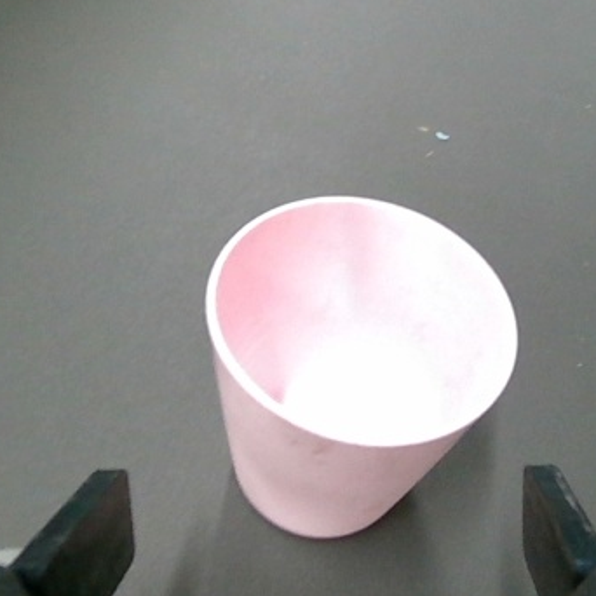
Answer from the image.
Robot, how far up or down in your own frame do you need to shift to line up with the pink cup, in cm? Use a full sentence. On the wrist cam picture, the pink cup is away from where the fingers aim, vertically, by 3.2 cm up.
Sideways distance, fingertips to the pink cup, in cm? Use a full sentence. With respect to the gripper tips, the lateral displacement of the pink cup is 0.8 cm right.
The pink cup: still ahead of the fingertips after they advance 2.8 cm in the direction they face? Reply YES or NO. YES
